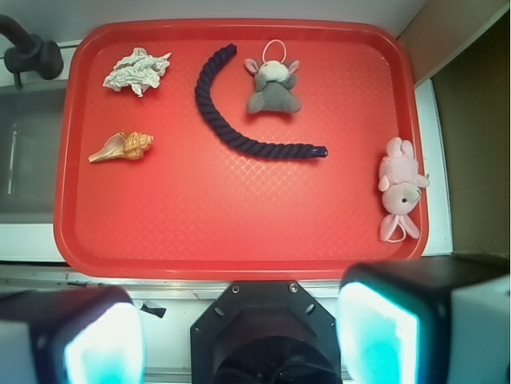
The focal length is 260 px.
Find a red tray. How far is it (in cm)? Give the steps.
Location: (239, 240)
Edge pixels: (60, 150), (421, 150)
Size in pixels = 421 - 60 = 361 px
True size ≈ 40.9 cm
Depth = focal length * true size / size in pixels = 260 * 40.9 / 361 = 29.5 cm
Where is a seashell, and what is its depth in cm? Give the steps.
Location: (122, 147)
Edge pixels: (119, 132), (121, 158)
Size in pixels = sqrt((121 - 119)^2 + (158 - 132)^2) = 26 px
True size ≈ 2.7 cm
Depth = focal length * true size / size in pixels = 260 * 2.7 / 26 = 27.0 cm
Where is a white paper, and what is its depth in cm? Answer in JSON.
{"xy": [136, 70], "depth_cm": 28.7}
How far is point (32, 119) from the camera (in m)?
0.299
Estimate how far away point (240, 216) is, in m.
0.292
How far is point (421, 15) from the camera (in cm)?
28.6
